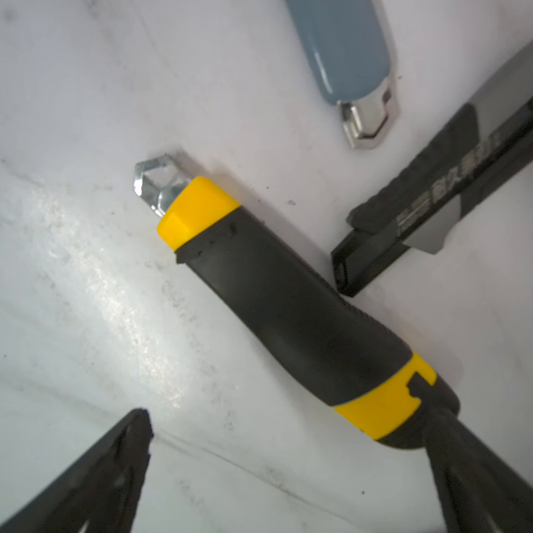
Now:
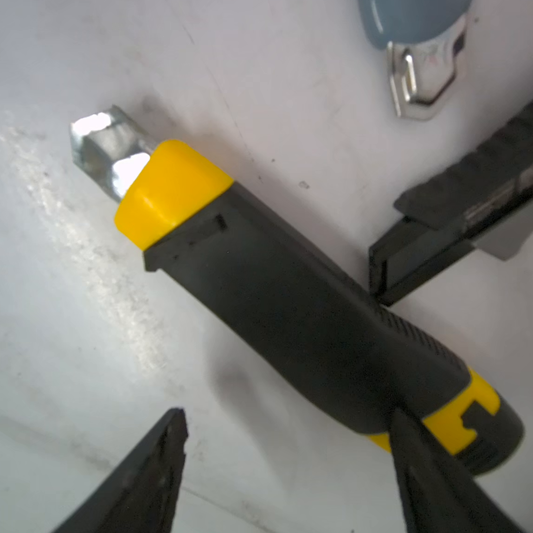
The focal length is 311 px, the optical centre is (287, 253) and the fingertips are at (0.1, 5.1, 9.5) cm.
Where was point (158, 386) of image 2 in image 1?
[195, 367]
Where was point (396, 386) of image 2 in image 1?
[353, 362]
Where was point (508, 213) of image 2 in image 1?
[426, 219]
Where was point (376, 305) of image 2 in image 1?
[338, 296]
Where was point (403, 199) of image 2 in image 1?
[351, 213]
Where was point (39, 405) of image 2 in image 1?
[106, 388]
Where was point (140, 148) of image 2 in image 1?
[179, 181]
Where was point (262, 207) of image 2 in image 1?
[259, 221]
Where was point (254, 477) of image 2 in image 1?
[275, 443]
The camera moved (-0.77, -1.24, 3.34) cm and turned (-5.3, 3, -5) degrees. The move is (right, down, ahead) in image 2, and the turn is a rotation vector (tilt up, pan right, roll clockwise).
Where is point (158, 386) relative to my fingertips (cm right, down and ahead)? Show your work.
Same point in image 1: (195, 367)
Lens distortion: small
Corrected for the turn = (195, 367) rotated by (5.3, -3, 5) degrees = (172, 328)
Disparity in y = 328 - 386 = -58 px
Pixels from centre = 328 - 253 = 75 px
Depth = (focal length * move down - pixels from centre * move ahead) / disparity = (311 * (-1.24) - 75 * 3.34) / (-58) = (-385.64 - 250.5) / (-58) = -636.14 / (-58) = 11.0 cm
Right of the camera: about -4.6 cm
Down from the camera: about 4.4 cm
Offset = (right, down, depth) - fingertips = (-4.6, 4.4, 11.0) - (0.1, 5.1, 9.5) = (-4.7, -0.7, 1.5) cm
Between the fingers? no
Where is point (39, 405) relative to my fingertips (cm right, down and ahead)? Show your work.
Same point in image 1: (106, 388)
Lens distortion: small
Corrected for the turn = (106, 388) rotated by (5.3, -3, 5) degrees = (80, 342)
Disparity in y = 342 - 405 = -63 px
Pixels from centre = 342 - 253 = 89 px
Depth = (focal length * move down - pixels from centre * move ahead) / disparity = (311 * (-1.24) - 89 * 3.34) / (-63) = (-385.64 - 297.26) / (-63) = -682.9 / (-63) = 10.8 cm
Right of the camera: about -8.6 cm
Down from the camera: about 4.9 cm
Offset = (right, down, depth) - fingertips = (-8.6, 4.9, 10.8) - (0.1, 5.1, 9.5) = (-8.7, -0.2, 1.3) cm
Between the fingers? no
